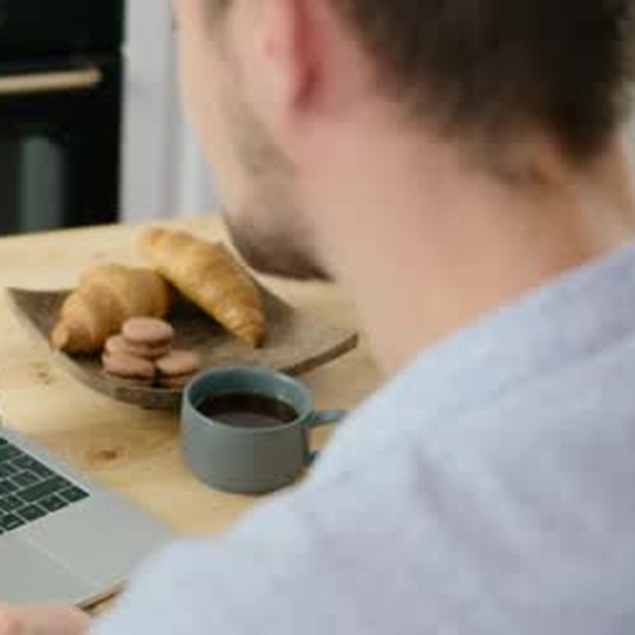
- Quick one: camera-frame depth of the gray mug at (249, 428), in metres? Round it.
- Close to 2.01 m.
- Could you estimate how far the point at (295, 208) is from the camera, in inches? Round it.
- 66 in or so.
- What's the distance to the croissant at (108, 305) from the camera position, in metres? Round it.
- The camera is 2.18 m from the croissant at (108, 305).
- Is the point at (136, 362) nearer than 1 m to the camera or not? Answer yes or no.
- No
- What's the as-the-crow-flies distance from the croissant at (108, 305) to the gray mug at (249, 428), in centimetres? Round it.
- That's roughly 22 cm.
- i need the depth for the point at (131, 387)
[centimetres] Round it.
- Its depth is about 211 cm.
